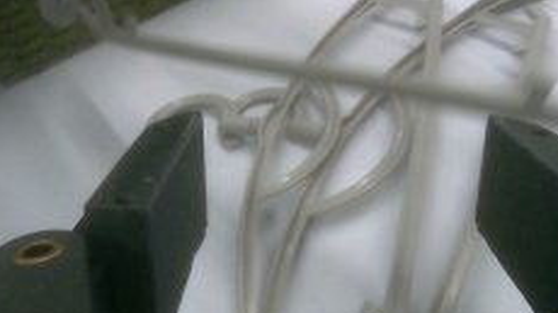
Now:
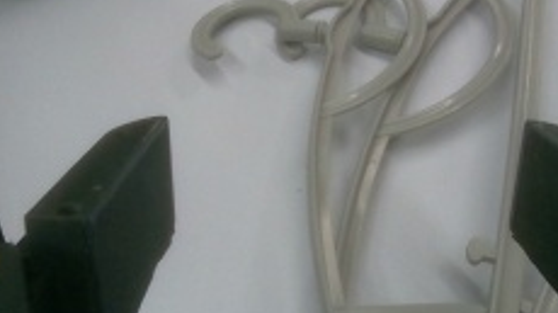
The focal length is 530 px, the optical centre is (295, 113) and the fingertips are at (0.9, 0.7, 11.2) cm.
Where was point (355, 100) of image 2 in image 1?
[285, 183]
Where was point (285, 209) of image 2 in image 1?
[218, 281]
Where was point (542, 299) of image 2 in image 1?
out of view
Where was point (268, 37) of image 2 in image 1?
[211, 130]
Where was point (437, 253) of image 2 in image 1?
out of view
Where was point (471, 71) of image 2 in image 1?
[379, 156]
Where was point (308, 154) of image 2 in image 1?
[239, 233]
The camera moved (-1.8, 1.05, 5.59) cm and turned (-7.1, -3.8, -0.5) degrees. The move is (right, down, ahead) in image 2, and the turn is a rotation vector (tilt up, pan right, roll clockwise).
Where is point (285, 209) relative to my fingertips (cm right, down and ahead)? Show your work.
Same point in image 1: (218, 281)
Lens distortion: small
Corrected for the turn = (218, 281) rotated by (7.1, 3.8, 0.5) degrees = (254, 210)
Shift in x = 254 - 285 = -31 px
Pixels from centre = 254 - 295 = -41 px
Depth = (focal length * move right - pixels from centre * move ahead) / shift = (530 * (-1.8) - (-41) * 5.59) / (-31) = (-954 - (-229.19)) / (-31) = -724.81 / (-31) = 23.4 cm
Right of the camera = (x - centre x) * depth / focal length = (285 - 295) * 23.4 / 530 = -0.4 cm
Down from the camera = (y - centre y) * depth / focal length = (209 - 113) * 23.4 / 530 = 4.2 cm
From the fingertips = (right, down, depth) - fingertips = (-0.4, 4.2, 23.4) - (0.9, 0.7, 11.2) = (-1.3, 3.5, 12.2) cm
Would the fingertips close on that exact spot? no
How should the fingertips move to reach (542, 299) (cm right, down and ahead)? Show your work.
Same point in image 1: out of view, so can't triangulate
Depth by eye ~ 17.8 cm
Right of the camera = (x - centre x) * depth / focal length = (542 - 295) * 17.8 / 530 = 8.3 cm
Down from the camera = (y - centre y) * depth / focal length = (299 - 113) * 17.8 / 530 = 6.2 cm
From the fingertips = (right, down, depth) - fingertips = (8.3, 6.2, 17.8) - (0.9, 0.7, 11.2) = (7.4, 5.5, 6.6) cm
Would the fingertips close on that exact spot? no
